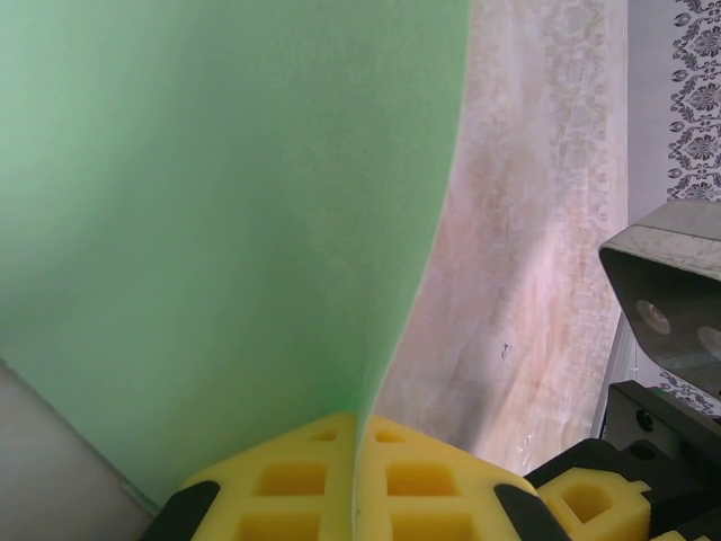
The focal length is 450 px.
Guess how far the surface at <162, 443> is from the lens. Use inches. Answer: Approximately 2.7 inches
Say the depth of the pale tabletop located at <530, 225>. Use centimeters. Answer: Approximately 21.7 centimeters
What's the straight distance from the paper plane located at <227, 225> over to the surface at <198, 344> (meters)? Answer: Approximately 0.020 meters
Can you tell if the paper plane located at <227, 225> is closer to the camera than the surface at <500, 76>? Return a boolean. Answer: True
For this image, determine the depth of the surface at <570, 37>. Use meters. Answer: Approximately 0.265 meters
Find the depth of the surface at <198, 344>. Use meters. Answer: Approximately 0.072 meters
